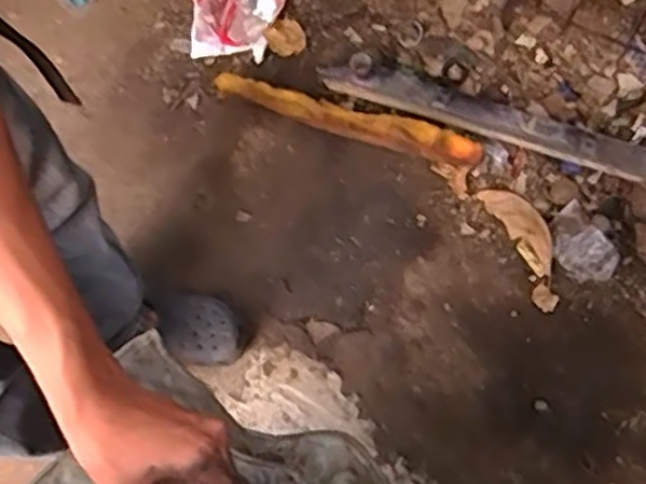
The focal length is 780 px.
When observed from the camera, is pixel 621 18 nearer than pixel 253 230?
Yes

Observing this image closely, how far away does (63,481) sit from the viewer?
56.9cm

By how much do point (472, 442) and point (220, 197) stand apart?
528mm

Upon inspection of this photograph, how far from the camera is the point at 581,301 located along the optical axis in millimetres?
1078

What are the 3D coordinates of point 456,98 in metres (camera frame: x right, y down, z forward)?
(0.193, -0.206, 1.115)

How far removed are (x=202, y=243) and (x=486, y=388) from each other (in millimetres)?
477

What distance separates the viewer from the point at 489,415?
3.495ft

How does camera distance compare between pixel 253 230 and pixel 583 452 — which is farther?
pixel 253 230

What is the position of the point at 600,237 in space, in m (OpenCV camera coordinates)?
(0.390, -0.006, 1.072)

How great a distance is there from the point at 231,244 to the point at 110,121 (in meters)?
0.288

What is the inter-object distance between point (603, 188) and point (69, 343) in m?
0.862

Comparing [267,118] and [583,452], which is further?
[267,118]

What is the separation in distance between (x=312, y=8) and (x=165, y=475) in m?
0.936

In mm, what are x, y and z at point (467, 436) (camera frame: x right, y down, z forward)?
(201, 270, 1062)

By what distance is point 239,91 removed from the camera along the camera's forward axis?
1.191 meters

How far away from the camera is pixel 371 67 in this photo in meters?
1.134

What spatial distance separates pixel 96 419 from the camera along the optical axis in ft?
1.510

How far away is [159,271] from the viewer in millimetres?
1183

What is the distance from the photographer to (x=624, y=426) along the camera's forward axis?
1.035 m

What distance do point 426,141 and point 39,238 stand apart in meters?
0.744

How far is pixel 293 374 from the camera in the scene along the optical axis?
1119mm
